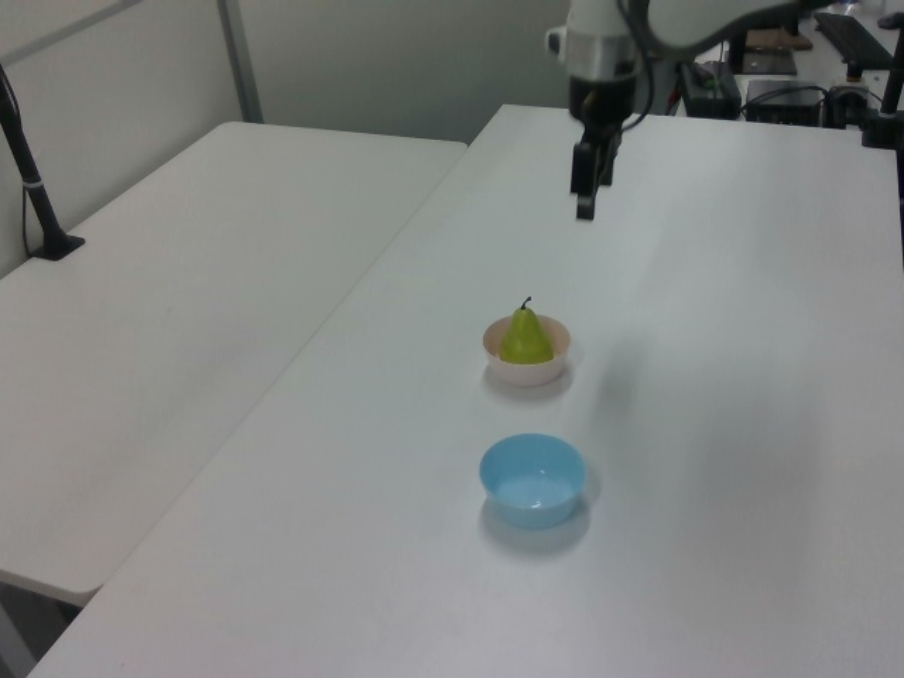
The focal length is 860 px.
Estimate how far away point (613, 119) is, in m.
0.980
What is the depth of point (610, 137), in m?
1.009
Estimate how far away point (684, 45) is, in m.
0.818
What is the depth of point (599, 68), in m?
0.938
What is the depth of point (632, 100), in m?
0.984
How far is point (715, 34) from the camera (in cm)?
80.9
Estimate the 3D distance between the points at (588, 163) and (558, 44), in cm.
14.4
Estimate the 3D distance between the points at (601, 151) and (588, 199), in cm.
5.7
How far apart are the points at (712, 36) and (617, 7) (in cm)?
13.1
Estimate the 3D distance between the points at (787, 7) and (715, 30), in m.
0.064
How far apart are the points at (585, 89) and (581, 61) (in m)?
0.034
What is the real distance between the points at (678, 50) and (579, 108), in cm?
17.4
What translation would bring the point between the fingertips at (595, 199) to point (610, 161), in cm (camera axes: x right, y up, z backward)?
2.1, 5.0, -1.0
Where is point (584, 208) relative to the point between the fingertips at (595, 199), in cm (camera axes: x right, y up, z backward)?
-2.2, -1.8, 5.1
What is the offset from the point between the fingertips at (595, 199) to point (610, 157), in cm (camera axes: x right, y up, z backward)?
2.1, 5.5, -0.7
